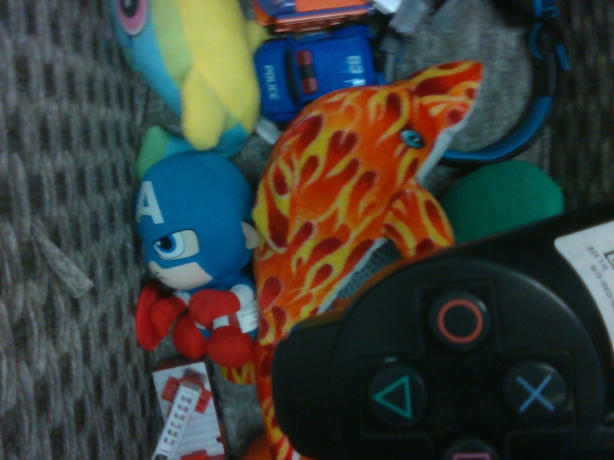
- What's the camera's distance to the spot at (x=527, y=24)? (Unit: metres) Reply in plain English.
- Somewhere near 0.403 m.
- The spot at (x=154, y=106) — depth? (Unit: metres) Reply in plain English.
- Depth: 0.418 m.
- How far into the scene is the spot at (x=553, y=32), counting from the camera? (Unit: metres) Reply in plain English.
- 0.397 m or so.
